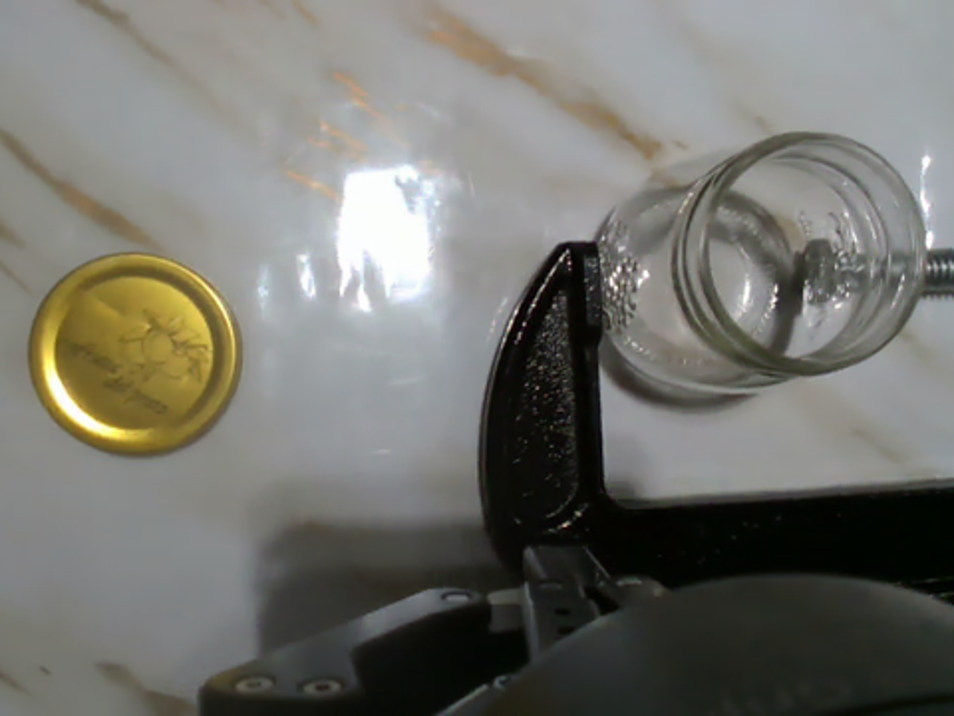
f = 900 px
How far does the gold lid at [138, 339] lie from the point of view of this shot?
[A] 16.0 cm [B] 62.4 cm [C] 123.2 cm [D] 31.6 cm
D

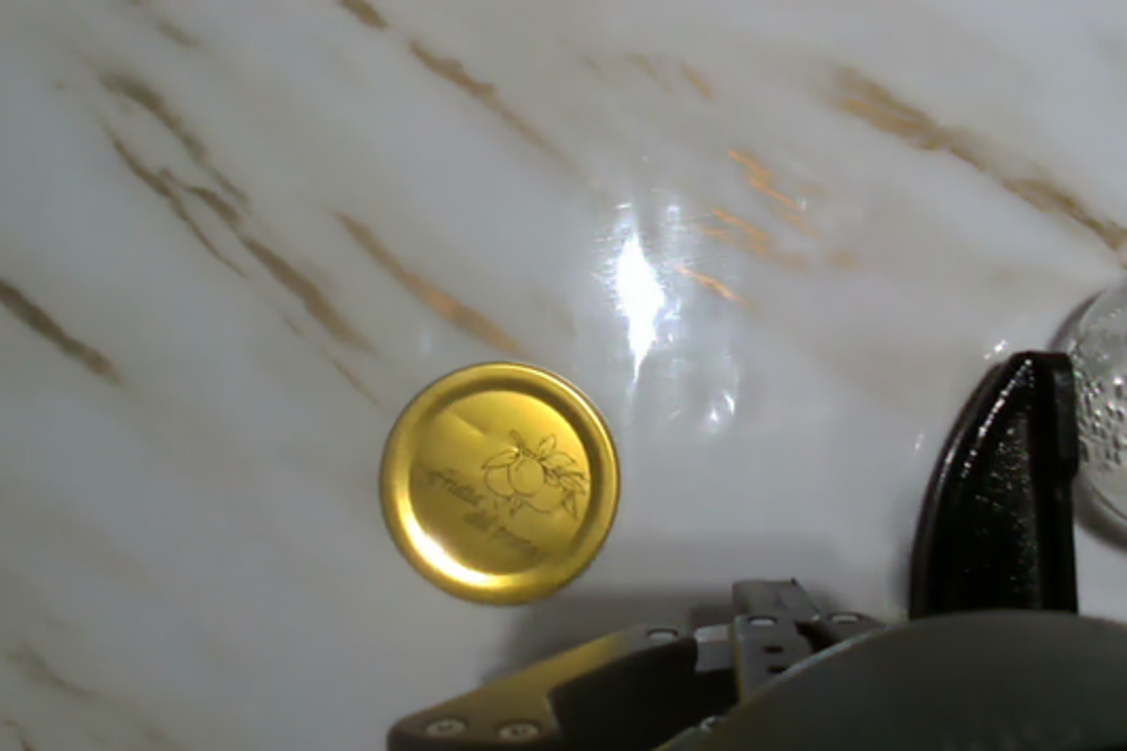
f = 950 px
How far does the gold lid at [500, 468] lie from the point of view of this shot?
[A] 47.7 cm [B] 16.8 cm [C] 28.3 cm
C

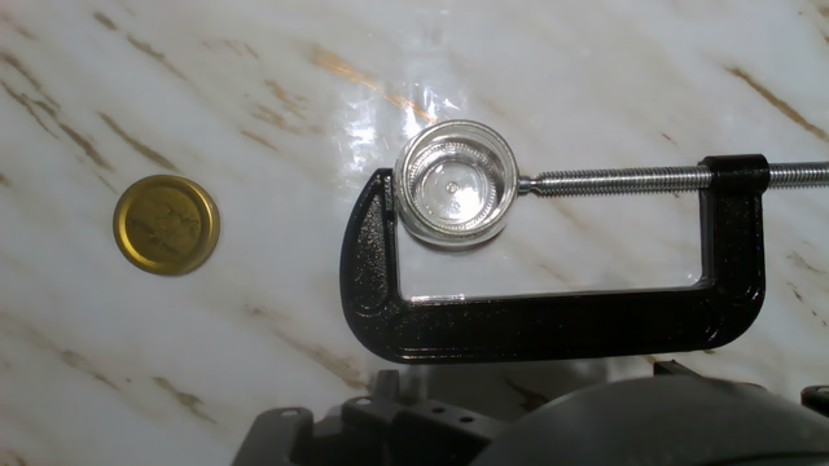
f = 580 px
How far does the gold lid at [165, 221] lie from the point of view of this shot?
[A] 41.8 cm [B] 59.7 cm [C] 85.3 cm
A

